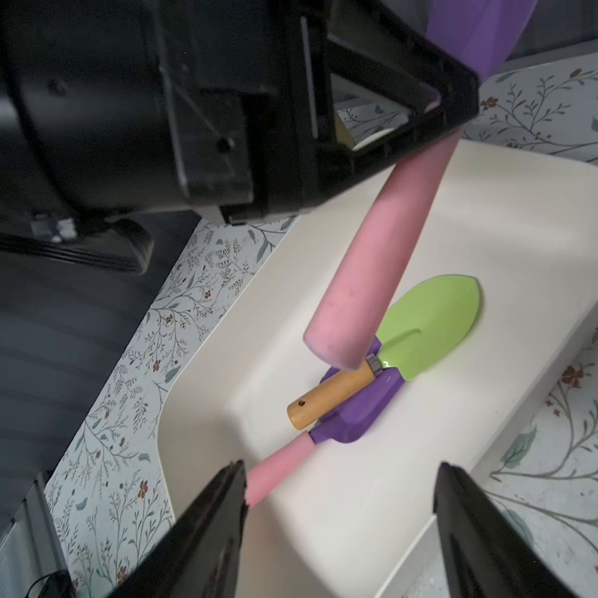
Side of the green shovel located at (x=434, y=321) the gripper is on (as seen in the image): left
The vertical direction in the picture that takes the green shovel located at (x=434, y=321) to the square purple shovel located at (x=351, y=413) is down.
